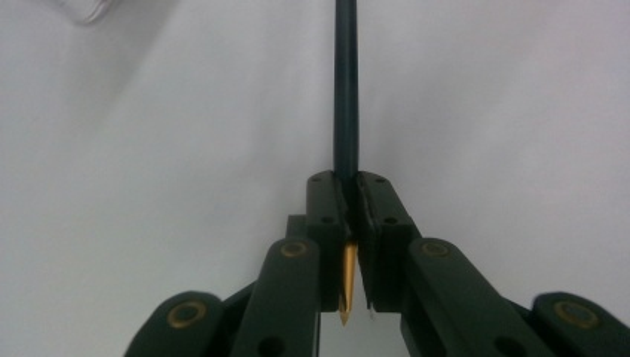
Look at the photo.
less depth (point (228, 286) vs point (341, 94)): point (341, 94)
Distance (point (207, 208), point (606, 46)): 192 mm
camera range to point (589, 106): 148 mm
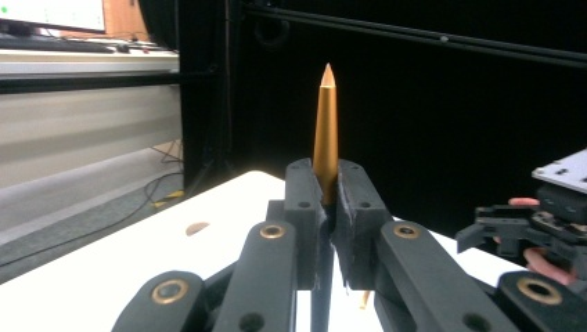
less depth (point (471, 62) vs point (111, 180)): point (471, 62)
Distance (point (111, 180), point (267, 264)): 1974 mm
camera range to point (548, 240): 310 mm
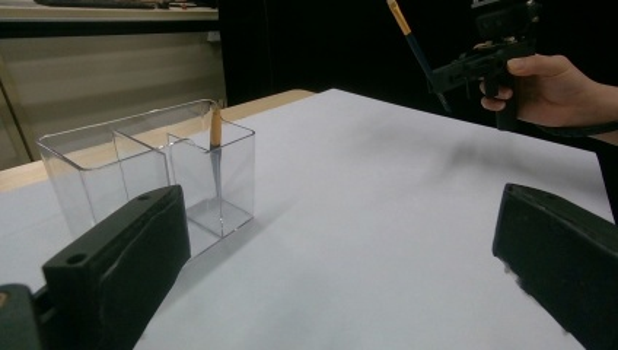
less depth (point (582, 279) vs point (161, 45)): point (582, 279)
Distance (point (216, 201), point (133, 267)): 184 mm
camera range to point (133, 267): 64 mm
